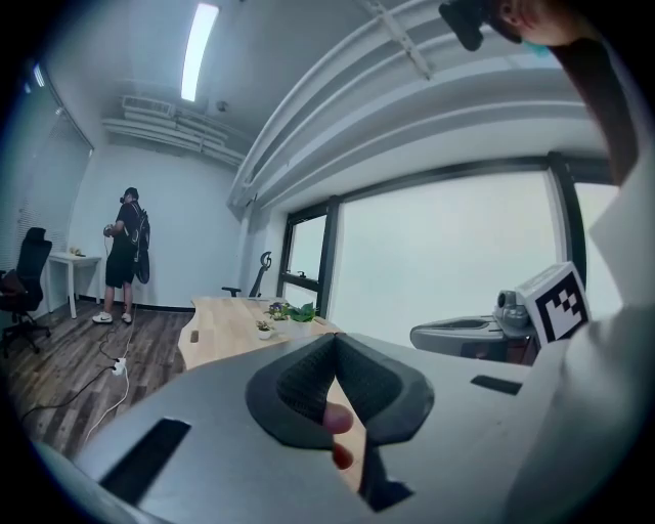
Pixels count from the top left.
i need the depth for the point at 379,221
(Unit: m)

about 1.178 meters

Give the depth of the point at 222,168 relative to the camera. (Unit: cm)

about 227.5 centimeters

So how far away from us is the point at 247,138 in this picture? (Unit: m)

about 2.026 meters

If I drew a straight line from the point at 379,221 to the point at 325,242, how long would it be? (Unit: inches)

about 20.8 inches

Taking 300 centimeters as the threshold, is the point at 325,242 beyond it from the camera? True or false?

false

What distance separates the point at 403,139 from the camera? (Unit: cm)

about 69.4 centimeters

